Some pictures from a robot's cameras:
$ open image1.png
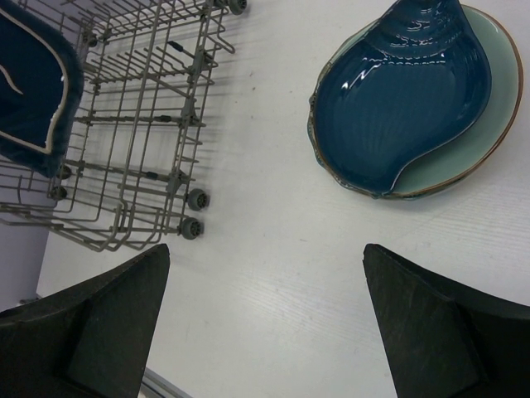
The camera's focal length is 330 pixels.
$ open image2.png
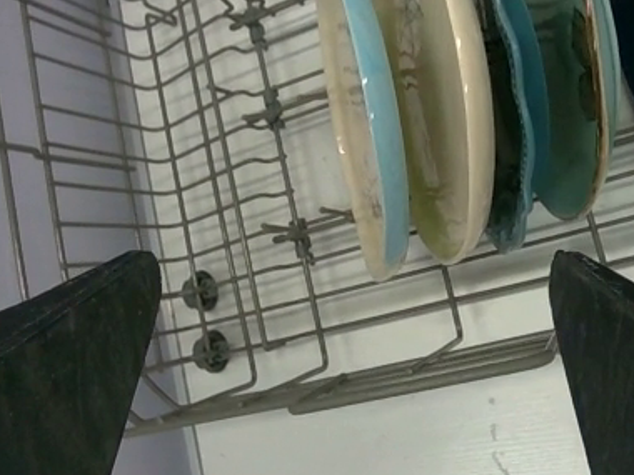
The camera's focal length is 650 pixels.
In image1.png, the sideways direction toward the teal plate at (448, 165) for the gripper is right.
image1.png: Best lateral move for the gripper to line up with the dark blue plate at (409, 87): right.
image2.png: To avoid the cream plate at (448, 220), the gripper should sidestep left.
